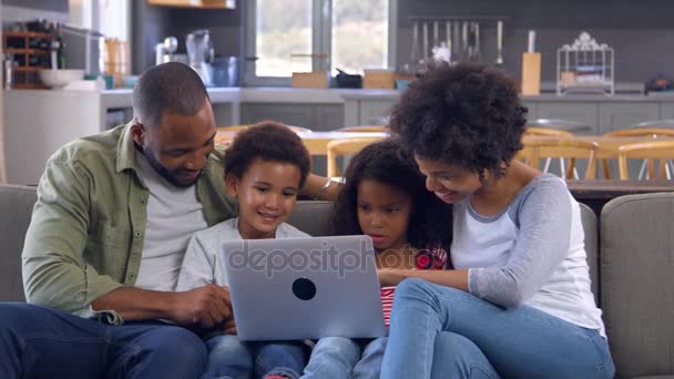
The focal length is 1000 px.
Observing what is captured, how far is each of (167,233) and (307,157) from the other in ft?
1.16

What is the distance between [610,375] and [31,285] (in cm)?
113

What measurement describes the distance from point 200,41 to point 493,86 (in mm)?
5597

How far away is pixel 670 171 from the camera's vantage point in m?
6.22

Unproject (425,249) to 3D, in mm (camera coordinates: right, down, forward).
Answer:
(192, 131, 2172)

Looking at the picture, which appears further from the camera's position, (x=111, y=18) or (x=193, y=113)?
(x=111, y=18)

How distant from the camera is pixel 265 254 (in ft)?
5.97

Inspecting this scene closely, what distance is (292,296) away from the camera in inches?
73.9

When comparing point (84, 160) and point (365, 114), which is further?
point (365, 114)

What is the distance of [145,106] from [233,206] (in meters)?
0.30

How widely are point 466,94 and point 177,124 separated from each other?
604 millimetres

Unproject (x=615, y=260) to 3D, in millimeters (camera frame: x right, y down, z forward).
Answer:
(603, 155, 2160)

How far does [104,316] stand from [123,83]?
410 cm

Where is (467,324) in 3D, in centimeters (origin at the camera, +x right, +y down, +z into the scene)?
(24, 25, 183)

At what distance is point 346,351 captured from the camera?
188 centimetres

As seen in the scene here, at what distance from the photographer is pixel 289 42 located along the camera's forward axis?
8102 mm

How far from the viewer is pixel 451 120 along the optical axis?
1.88 metres

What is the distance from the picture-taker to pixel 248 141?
7.27ft

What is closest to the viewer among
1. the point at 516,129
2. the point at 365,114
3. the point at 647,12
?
the point at 516,129

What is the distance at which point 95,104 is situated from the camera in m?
4.86

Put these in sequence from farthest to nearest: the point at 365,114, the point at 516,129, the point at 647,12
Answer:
the point at 647,12 > the point at 365,114 > the point at 516,129

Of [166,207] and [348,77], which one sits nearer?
[166,207]

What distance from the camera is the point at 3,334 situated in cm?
178
